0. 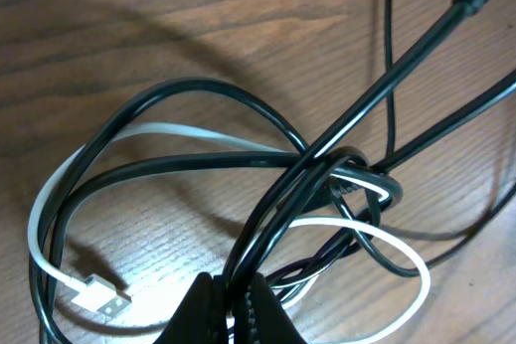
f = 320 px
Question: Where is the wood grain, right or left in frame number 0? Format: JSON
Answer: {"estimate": "left"}

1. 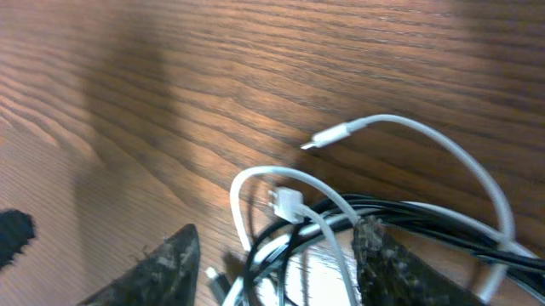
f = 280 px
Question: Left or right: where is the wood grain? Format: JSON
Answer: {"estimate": "left"}

